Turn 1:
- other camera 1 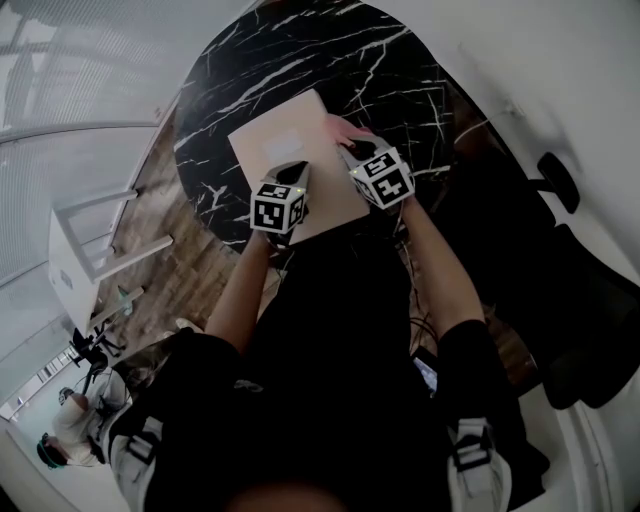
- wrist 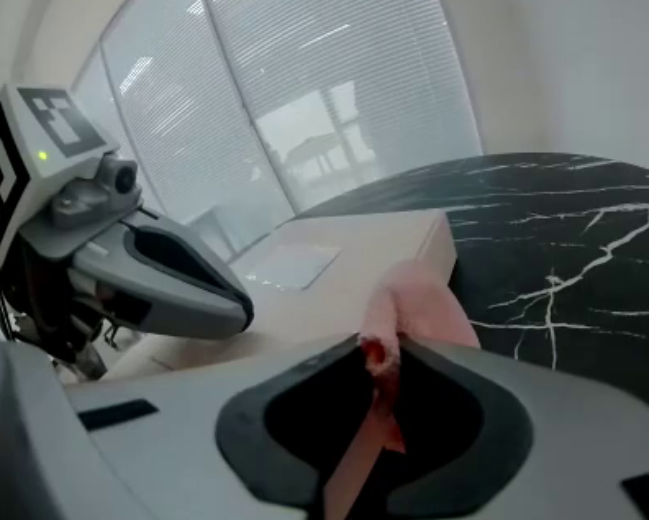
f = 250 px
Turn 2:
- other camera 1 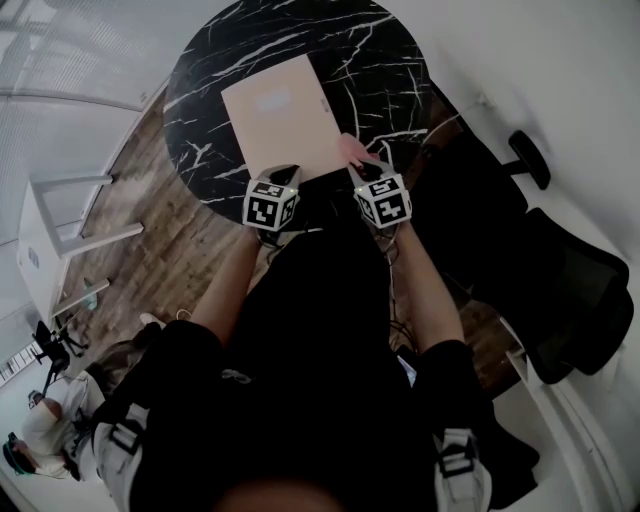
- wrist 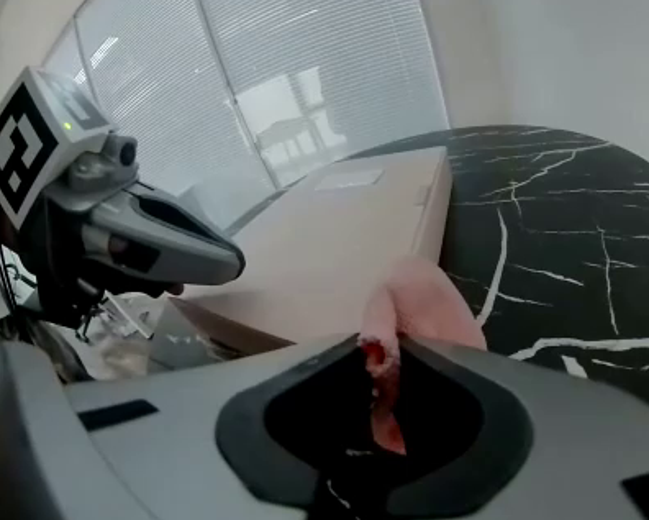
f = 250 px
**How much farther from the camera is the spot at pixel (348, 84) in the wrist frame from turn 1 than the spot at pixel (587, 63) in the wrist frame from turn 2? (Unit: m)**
0.68

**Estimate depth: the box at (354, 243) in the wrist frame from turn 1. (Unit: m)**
0.21

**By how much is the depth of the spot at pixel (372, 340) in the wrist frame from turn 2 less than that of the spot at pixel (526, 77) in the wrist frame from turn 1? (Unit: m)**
0.51

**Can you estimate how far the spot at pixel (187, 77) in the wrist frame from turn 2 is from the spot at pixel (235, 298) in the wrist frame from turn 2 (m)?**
1.61

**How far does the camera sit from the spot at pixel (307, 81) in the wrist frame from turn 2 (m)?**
1.09

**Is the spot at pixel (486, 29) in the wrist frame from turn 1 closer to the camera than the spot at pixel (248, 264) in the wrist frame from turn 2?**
no

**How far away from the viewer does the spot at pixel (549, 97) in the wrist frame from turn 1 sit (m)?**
0.56

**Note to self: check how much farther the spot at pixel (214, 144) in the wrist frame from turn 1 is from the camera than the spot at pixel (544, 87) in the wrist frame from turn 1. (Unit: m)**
0.83

